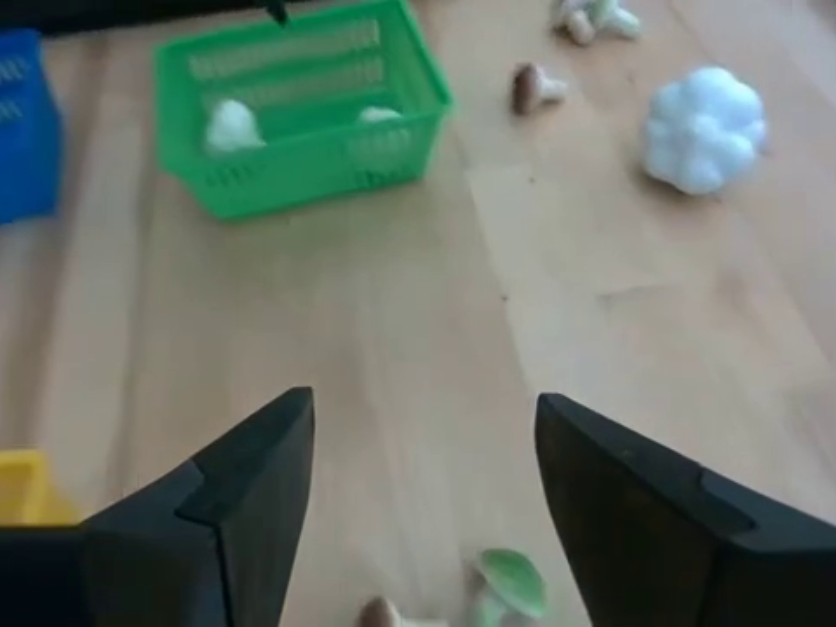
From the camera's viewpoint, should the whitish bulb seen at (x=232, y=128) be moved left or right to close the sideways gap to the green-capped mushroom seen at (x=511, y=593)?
Right
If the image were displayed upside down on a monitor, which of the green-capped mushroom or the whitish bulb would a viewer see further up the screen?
The green-capped mushroom
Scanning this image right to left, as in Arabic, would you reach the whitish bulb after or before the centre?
After
